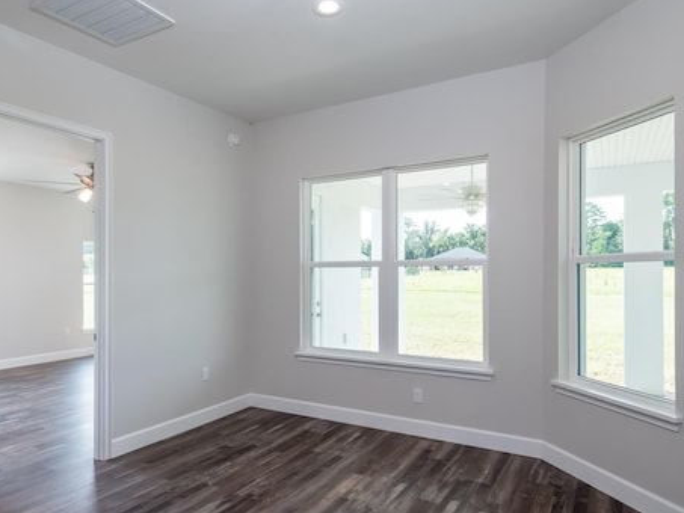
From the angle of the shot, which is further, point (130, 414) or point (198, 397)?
point (198, 397)

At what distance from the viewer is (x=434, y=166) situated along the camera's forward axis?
13.8ft

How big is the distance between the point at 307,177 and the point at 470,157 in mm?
1502

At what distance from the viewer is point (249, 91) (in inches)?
160

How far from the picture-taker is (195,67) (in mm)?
3515

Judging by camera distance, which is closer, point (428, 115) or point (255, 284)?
point (428, 115)

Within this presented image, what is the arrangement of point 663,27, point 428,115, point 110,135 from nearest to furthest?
point 663,27
point 110,135
point 428,115

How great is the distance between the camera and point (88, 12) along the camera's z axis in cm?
266

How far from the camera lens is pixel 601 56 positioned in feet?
10.7

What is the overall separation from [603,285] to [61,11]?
3.68 m

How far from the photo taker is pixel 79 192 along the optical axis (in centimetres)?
713

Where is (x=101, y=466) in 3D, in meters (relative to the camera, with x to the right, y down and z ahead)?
(-1.68, 1.48, 3.22)

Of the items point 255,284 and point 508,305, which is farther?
point 255,284

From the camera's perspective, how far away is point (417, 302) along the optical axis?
4.27 m

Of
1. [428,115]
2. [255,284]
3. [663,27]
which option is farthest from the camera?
[255,284]

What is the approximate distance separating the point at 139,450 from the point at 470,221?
3.16 metres

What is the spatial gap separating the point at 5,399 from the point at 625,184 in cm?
597

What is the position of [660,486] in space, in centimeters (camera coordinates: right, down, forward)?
(170, 125, 283)

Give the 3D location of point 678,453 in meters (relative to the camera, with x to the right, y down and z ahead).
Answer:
(1.73, 1.03, 2.74)

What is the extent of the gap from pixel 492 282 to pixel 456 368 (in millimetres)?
732

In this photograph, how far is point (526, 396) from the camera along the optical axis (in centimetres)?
375

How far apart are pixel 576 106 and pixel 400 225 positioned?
155 cm

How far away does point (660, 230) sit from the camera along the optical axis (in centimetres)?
301
